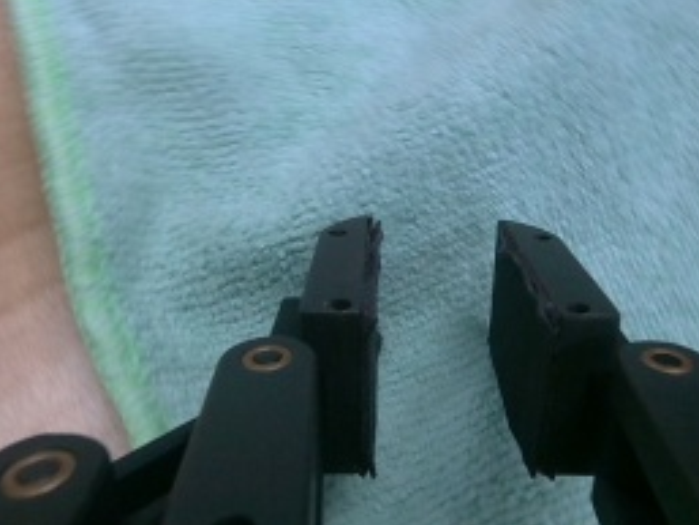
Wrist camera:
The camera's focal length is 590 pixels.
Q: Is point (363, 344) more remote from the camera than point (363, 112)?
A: No.
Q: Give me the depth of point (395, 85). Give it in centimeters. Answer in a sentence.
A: That's 12.5 centimeters.
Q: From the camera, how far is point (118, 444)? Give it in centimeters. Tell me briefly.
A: Close to 8.8 centimeters.
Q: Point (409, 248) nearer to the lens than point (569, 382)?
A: No.
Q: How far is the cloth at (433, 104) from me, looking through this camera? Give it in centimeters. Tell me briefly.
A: Somewhere near 12.0 centimeters.
